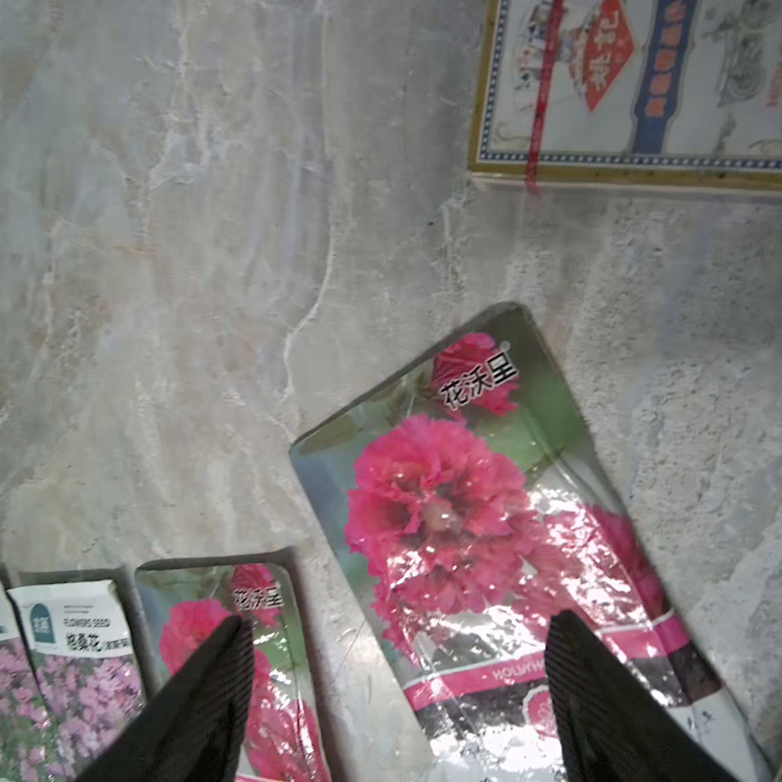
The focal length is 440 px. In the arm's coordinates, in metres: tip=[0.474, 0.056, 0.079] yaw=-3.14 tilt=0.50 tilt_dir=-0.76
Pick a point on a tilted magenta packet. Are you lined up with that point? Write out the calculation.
Tilted magenta packet: pixel (482, 543)
Where the gripper would land: (463, 507)
Gap right in the picture: about 0.007 m
Gap up in the picture: about -0.012 m
Picture right, in the arm's axes = (cos(yaw), sin(yaw)) = (cos(-3.14), sin(-3.14)) = (-1.000, -0.002)
Picture up, in the arm's axes = (-sin(yaw), cos(yaw)) = (0.002, -1.000)
Move = gap right * picture right + gap up * picture up = 0.007 * (-1.000, -0.002) + (-0.012) * (0.002, -1.000) = (-0.007, 0.012) m
New position = tip + move = (0.474, 0.056) + (-0.007, 0.012) = (0.467, 0.068) m
Length of the move = sqrt((-0.007)^2 + 0.012^2) = 0.014 m
Lined up (within 0.02 m)? 0.014 < 0.02, so yes
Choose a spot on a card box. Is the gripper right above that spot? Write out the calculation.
Card box: pixel (666, 86)
Where the gripper would land: (463, 507)
Gap right in the picture: about 0.053 m
Gap up in the picture: about 0.122 m
Picture right, in the arm's axes = (cos(yaw), sin(yaw)) = (cos(-3.14), sin(-3.14)) = (-1.000, -0.002)
Picture up, in the arm's axes = (-sin(yaw), cos(yaw)) = (0.002, -1.000)
Move = gap right * picture right + gap up * picture up = 0.053 * (-1.000, -0.002) + 0.122 * (0.002, -1.000) = (-0.053, -0.122) m
New position = tip + move = (0.474, 0.056) + (-0.053, -0.122) = (0.421, -0.066) m
Length of the move = sqrt((-0.053)^2 + (-0.122)^2) = 0.133 m
Lined up (within 0.02 m)? 0.133 >= 0.02, so no
